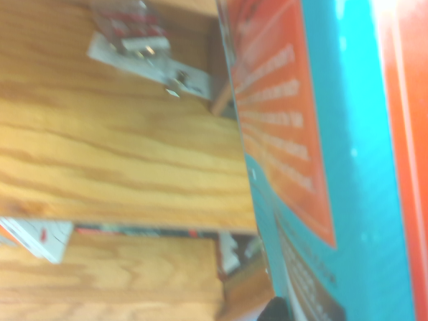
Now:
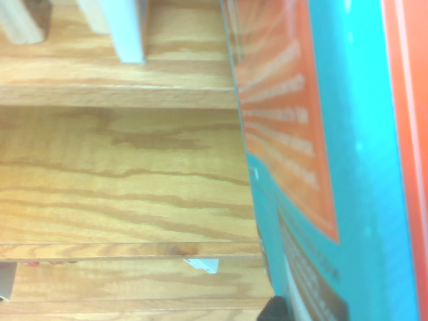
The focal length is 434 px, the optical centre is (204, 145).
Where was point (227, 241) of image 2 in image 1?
[76, 202]
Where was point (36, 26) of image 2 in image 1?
out of view
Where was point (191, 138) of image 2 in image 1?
[49, 96]
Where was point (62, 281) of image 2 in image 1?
out of view
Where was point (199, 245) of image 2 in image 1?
[45, 204]
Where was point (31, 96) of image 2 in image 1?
out of view
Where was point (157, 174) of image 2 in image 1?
[4, 126]
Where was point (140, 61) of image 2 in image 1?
out of view
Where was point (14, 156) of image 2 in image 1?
out of view
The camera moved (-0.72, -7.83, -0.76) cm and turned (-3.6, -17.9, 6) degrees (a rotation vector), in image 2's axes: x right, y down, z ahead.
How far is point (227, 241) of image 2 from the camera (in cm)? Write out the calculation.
In image 1: (76, 202)
Lens distortion: small
Corrected for the turn = (76, 202) rotated by (3.6, 17.9, -6) degrees = (220, 178)
Parallax in y = 178 - 241 = -63 px
Pixels from centre = 178 - 145 = 33 px
Depth = (focal length × move down - pixels from centre × move ahead) / parallax = (434 × (-7.83) - 33 × (-0.76)) / (-63) = (-3398.22 - (-25.08)) / (-63) = -3373.14 / (-63) = 53.5 cm
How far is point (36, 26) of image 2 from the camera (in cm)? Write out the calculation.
In image 1: out of view, so can't triangulate
Estimated depth ≈ 23.0 cm
